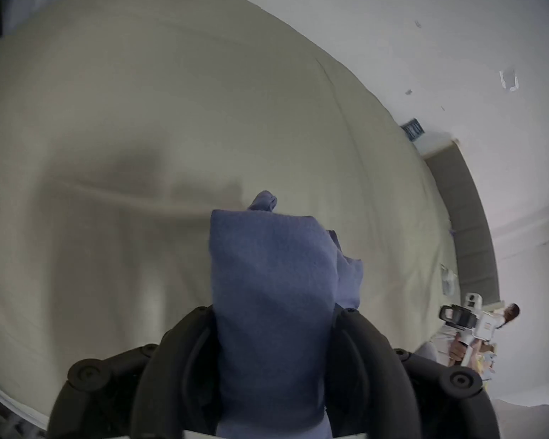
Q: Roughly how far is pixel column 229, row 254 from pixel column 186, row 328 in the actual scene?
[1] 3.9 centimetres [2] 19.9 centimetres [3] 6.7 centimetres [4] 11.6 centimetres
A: [1]
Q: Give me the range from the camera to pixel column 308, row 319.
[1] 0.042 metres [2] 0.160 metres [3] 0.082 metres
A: [3]
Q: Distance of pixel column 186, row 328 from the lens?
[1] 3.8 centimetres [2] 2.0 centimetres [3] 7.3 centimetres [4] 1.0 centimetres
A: [3]
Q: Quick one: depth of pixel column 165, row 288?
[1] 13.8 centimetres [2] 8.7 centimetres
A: [1]
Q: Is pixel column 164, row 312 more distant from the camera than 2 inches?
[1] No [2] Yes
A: [2]
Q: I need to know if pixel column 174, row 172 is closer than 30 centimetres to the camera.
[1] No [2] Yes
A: [2]
